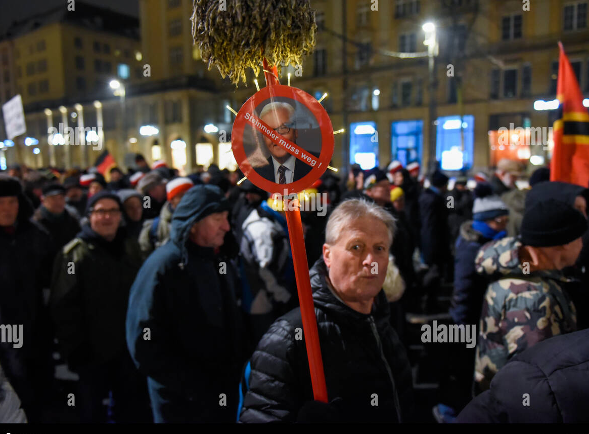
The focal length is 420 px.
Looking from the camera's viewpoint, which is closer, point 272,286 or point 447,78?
point 272,286

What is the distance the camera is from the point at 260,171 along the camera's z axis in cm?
126

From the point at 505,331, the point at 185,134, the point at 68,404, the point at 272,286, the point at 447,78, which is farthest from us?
the point at 185,134

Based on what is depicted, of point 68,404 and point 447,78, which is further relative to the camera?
point 447,78

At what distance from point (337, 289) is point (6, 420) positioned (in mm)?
1240

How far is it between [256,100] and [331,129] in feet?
0.79

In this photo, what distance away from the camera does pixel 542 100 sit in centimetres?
2533

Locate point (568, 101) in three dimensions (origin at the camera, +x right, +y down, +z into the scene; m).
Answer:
(2.99, -1.26, 4.59)

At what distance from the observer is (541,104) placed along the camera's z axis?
23362mm

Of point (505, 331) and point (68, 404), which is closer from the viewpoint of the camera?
point (505, 331)

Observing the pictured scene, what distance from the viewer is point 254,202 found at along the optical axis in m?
4.88

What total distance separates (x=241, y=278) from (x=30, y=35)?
1932 cm

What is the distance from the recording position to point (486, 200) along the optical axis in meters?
4.06

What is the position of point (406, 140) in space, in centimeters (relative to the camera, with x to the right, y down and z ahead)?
(826, -564, 3102)

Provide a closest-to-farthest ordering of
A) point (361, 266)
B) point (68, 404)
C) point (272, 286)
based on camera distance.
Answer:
1. point (361, 266)
2. point (272, 286)
3. point (68, 404)

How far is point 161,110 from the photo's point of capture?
36.5 metres

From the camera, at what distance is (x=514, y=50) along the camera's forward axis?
2670 cm

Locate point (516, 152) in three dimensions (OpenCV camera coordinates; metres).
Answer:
(12.91, -3.75, 24.38)

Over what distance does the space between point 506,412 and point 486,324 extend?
111 cm

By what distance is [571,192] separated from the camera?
3192mm

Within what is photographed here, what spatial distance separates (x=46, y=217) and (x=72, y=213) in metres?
0.39

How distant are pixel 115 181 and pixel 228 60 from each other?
758 centimetres

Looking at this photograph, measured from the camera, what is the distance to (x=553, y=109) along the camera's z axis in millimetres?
23020
